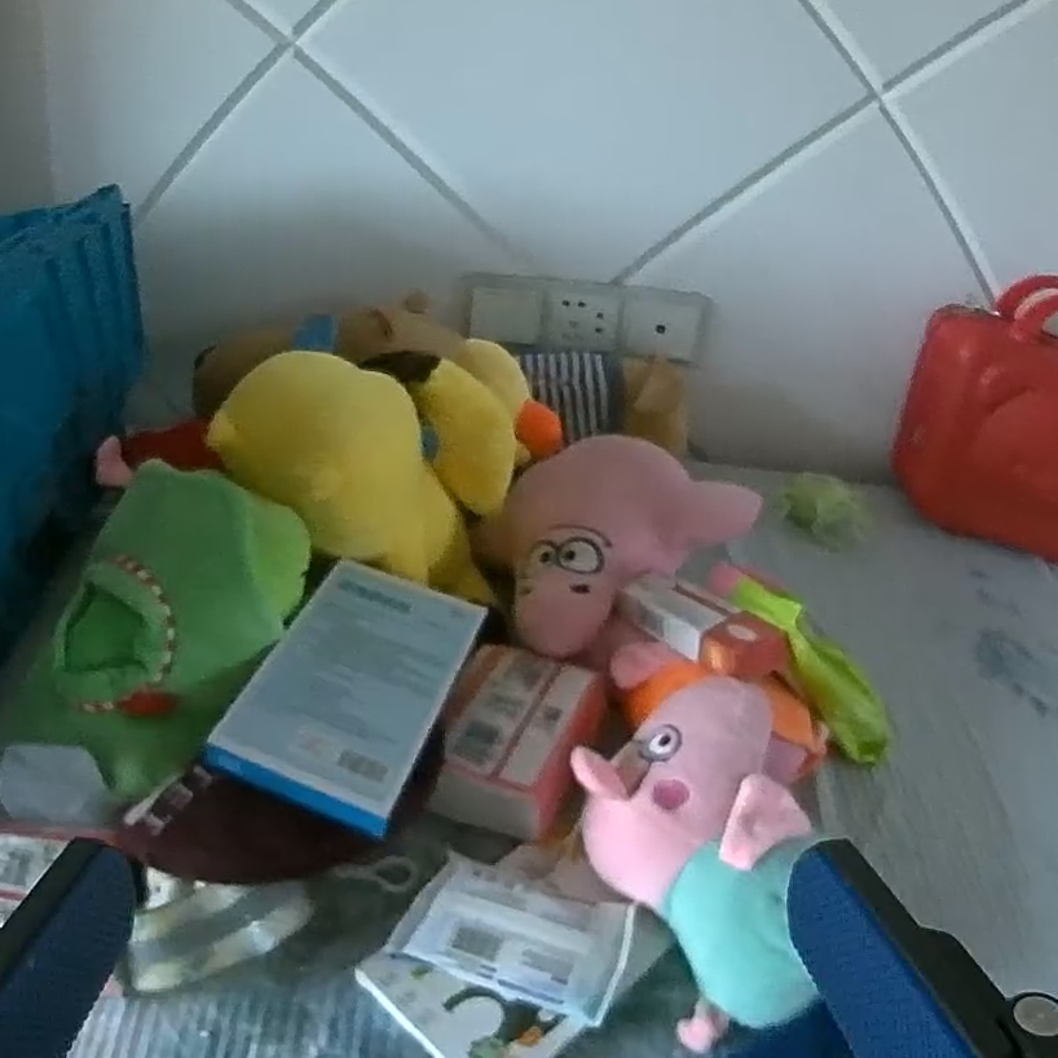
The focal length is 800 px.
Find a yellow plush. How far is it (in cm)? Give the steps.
Pixel: (309, 431)
Opposite edges: (316, 547), (419, 426)
Apparent size = sqrt((419 - 316)**2 + (547 - 426)**2) = 159 px
Actual size ~ 9.6 cm
Depth = focal length * actual size / apparent size = 800 * 9.6 / 159 = 48.3 cm
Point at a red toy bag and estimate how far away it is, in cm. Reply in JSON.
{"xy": [1028, 437], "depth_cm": 62.7}
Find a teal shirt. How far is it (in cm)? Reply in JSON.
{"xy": [726, 916], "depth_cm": 34.9}
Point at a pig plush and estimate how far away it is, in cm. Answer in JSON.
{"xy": [683, 828], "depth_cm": 37.5}
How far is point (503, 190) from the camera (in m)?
0.719
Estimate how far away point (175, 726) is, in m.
0.418
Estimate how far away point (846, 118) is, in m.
0.621
